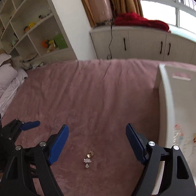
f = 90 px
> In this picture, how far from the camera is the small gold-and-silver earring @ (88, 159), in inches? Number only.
8
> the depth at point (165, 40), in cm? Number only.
53
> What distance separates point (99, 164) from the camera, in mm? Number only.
192
